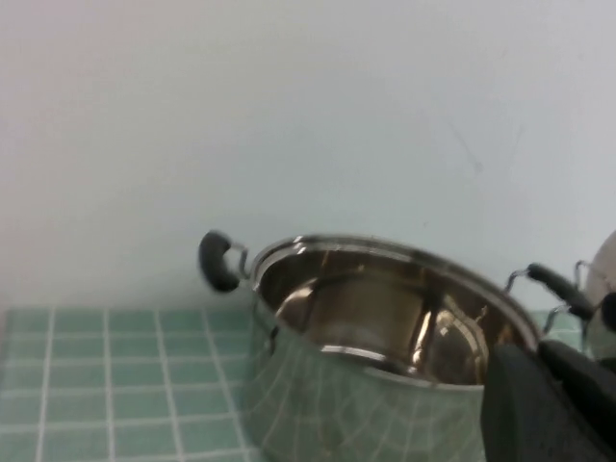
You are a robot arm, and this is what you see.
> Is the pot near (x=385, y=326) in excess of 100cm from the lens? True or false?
False
